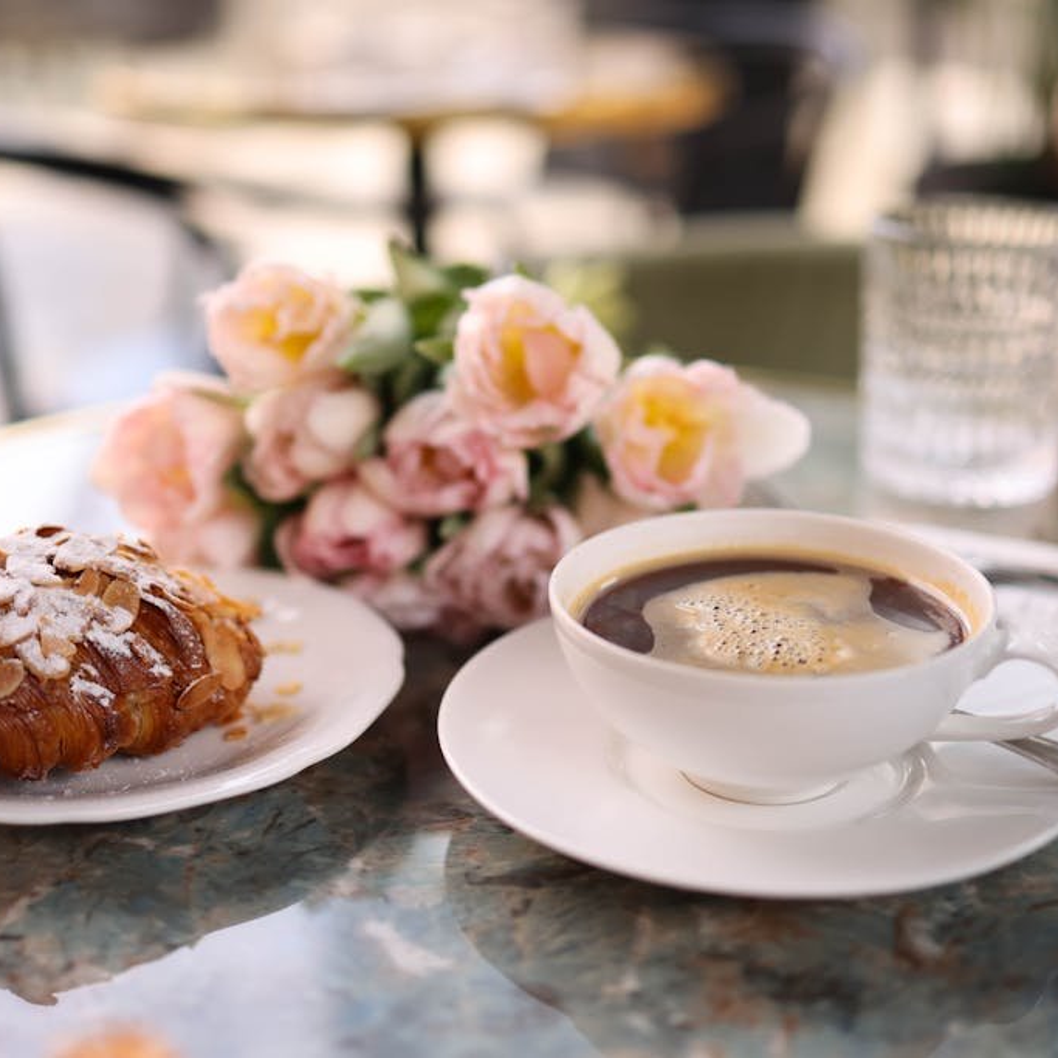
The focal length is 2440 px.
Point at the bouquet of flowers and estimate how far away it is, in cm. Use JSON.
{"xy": [423, 437], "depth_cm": 70.8}
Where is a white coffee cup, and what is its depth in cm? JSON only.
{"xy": [792, 708], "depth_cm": 56.2}
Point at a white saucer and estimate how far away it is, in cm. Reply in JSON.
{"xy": [733, 840], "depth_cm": 58.2}
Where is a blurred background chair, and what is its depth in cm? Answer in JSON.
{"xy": [820, 333], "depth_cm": 120.2}
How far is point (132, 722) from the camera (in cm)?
62.3
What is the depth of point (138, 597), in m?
0.634
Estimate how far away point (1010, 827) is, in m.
0.580
